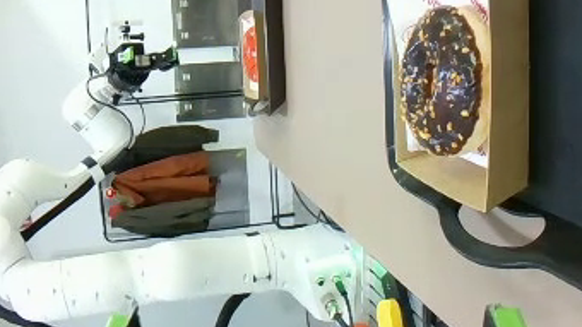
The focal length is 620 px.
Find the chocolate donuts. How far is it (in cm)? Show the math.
Location: (439, 81)
Edge pixels: (441, 5), (441, 154)
Size in the image = 154 - 5 = 149 px
Real size ≈ 9.2 cm
Depth = focal length * real size / size in the image = 620 * 9.2 / 149 = 38.3 cm
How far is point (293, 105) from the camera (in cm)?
92.2
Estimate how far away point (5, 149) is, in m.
4.286
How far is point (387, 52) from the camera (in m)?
0.487
